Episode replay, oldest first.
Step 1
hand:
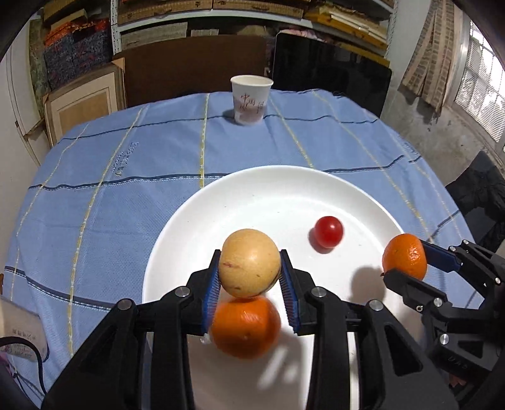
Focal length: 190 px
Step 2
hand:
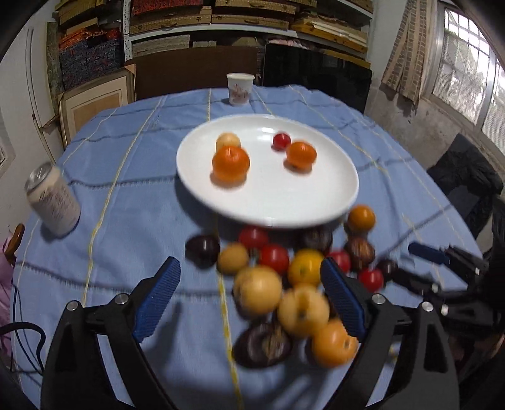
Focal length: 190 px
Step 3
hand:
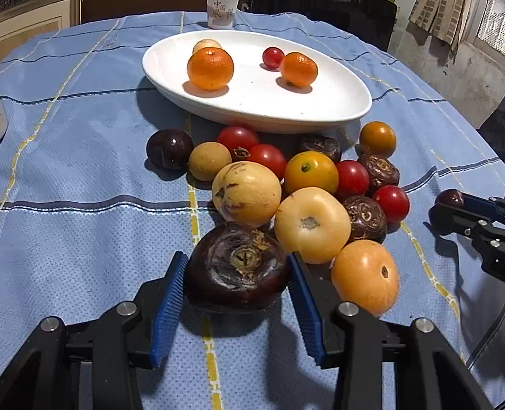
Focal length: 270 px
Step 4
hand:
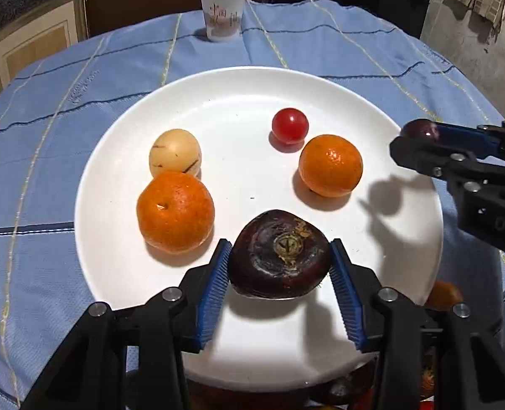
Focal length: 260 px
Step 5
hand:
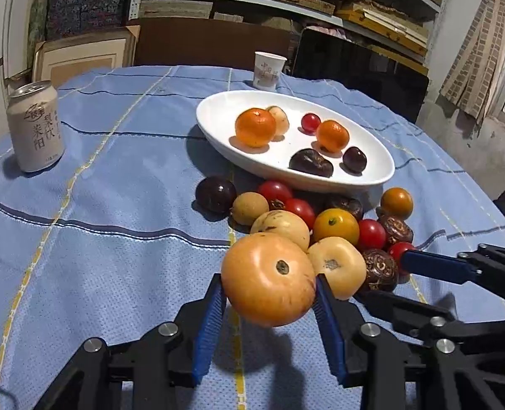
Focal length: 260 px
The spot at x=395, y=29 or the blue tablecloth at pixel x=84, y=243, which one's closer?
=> the blue tablecloth at pixel x=84, y=243
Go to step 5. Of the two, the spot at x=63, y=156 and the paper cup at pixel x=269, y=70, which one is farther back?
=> the paper cup at pixel x=269, y=70
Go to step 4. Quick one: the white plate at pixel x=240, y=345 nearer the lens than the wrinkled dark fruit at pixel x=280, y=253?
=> nope
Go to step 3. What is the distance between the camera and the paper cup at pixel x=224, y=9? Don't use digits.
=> forty-two centimetres
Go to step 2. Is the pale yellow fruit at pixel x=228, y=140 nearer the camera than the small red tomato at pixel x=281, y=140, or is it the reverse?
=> the pale yellow fruit
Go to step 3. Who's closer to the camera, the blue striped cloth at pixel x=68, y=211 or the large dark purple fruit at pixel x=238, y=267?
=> the large dark purple fruit
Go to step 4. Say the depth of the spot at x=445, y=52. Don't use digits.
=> one hundred four centimetres
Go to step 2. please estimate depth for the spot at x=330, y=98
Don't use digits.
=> sixty-one centimetres
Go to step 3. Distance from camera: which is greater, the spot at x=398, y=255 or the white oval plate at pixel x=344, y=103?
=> the white oval plate at pixel x=344, y=103
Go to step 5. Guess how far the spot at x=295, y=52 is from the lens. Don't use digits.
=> one hundred twenty-six centimetres
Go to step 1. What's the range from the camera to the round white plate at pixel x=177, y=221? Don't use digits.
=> fifteen centimetres
